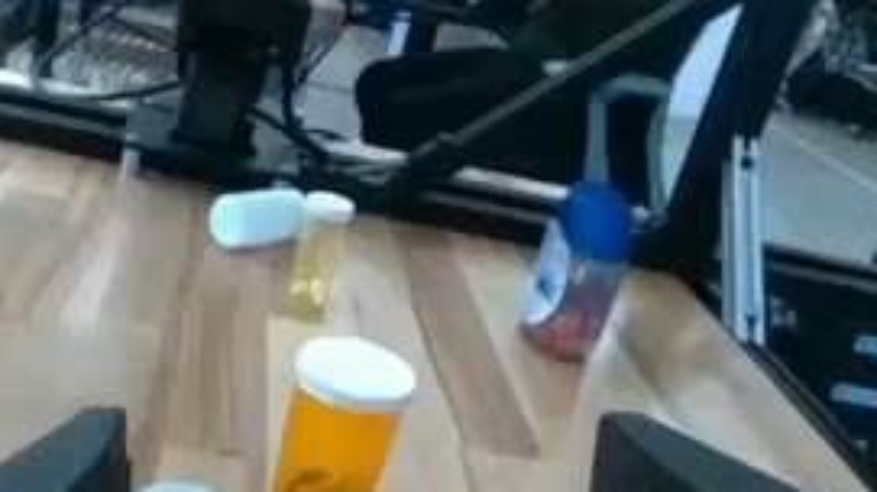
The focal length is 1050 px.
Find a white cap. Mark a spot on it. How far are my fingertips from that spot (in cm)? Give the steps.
Where the fingertips would meet: pixel (385, 464), depth ≈ 11.0 cm
White cap: pixel (357, 373), depth ≈ 38.6 cm
Ahead = object depth - fingertip depth = 38.6 - 11.0 = 27.6 cm
Right of the fingertips ≈ 1.5 cm
Down from the fingertips ≈ 1.5 cm
Total distance = √(ahead² + right² + down²) = √(27.6² + 1.5² + 1.5²) = 27.7 cm
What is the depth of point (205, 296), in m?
0.58
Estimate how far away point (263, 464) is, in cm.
44.2
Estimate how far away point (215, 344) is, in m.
0.53
